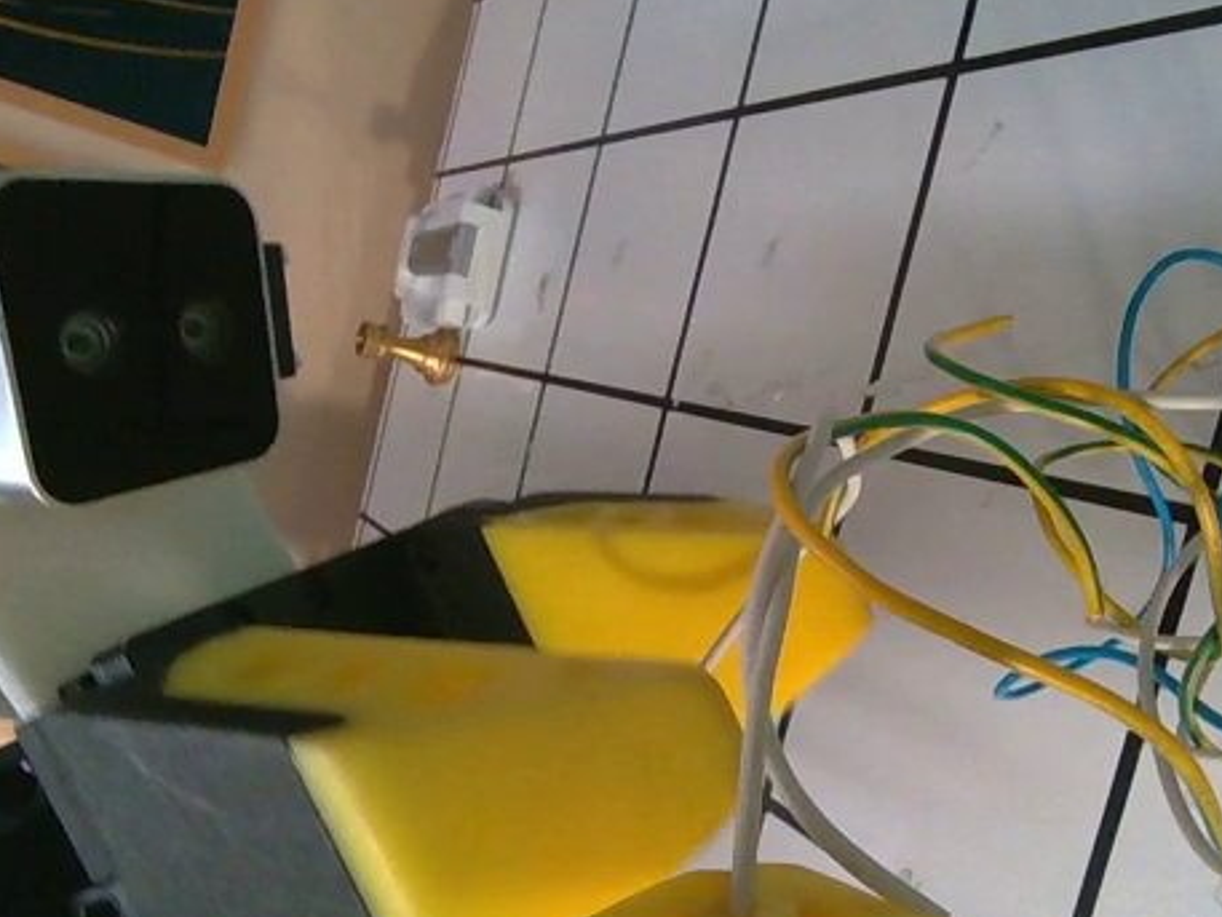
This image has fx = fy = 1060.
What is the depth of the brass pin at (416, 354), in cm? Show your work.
True size ≈ 5.1 cm
Opposite edges: (355, 350), (462, 358)
Size in the image = √((462 − 355)² + (358 − 350)²) = 107 px
Distance = focal length × true size / size in the image = 1060 × 5.1 / 107 = 50.5 cm
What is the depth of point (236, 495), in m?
0.16
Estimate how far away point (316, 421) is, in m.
0.67
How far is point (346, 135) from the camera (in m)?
0.64
